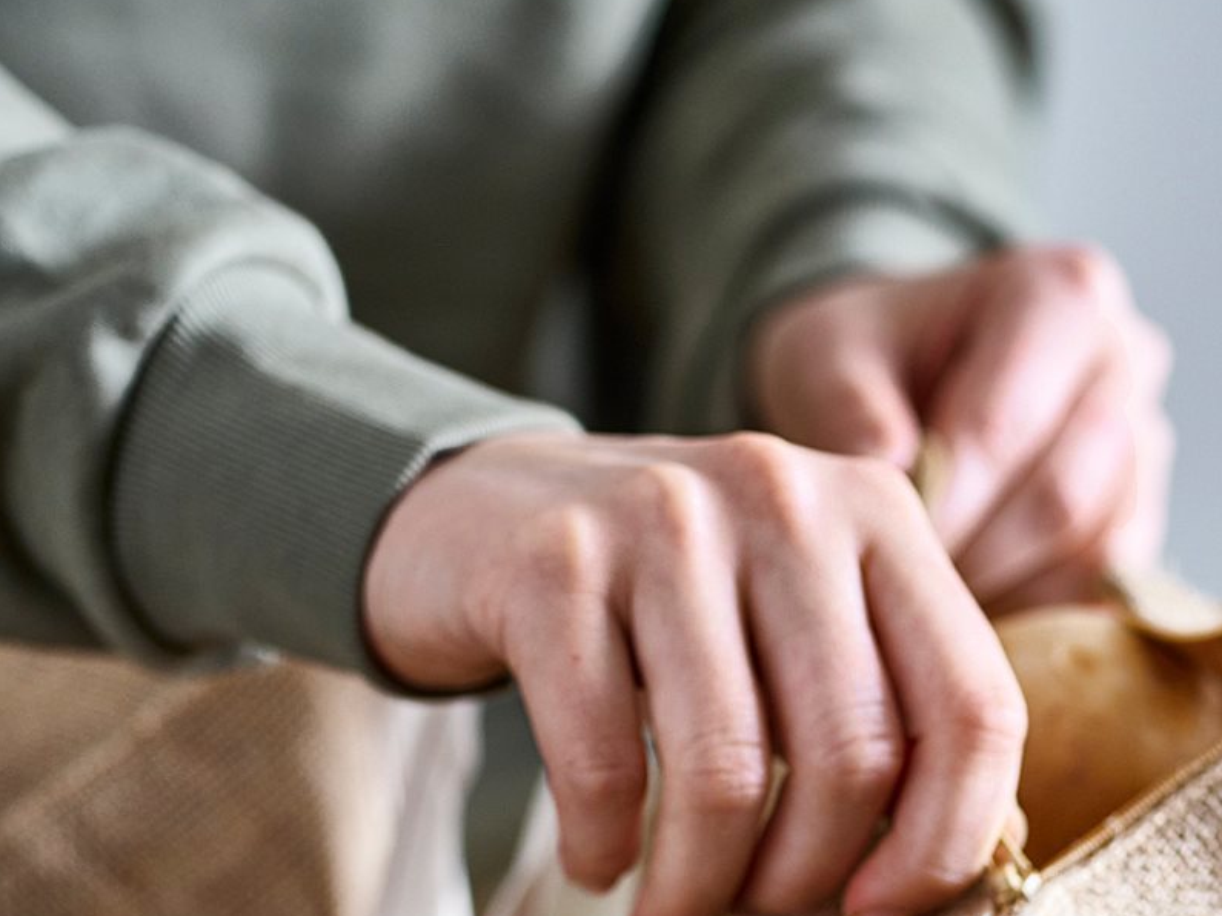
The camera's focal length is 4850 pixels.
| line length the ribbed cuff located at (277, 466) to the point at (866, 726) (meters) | 0.157 |
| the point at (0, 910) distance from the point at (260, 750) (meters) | 0.081 |
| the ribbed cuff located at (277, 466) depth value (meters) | 1.034 |
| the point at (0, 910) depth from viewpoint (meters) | 1.091 |
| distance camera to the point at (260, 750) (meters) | 1.143 |
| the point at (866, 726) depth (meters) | 0.969 |
